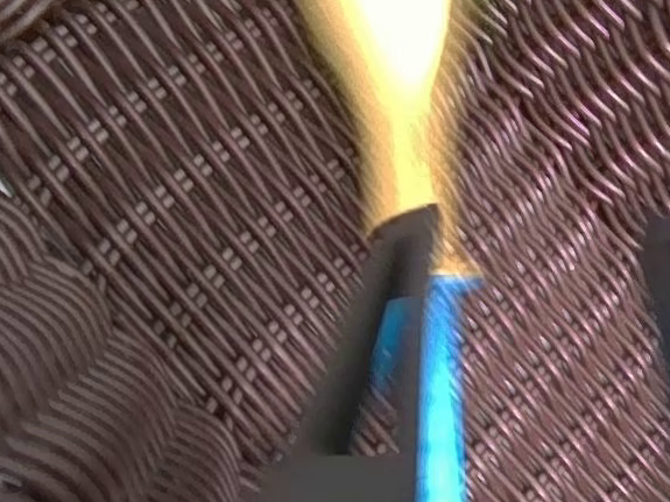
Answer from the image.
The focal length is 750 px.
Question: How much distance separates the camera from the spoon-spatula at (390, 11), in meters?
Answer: around 0.203 meters

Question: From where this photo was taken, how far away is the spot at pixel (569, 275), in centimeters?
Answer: around 23.1 centimeters

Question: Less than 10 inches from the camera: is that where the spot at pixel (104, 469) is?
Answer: yes

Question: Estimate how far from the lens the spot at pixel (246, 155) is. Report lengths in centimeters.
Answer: around 20.4 centimeters

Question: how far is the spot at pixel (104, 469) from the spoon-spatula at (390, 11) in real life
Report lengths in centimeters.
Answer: around 13.3 centimeters

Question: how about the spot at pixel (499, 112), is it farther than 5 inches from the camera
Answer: yes

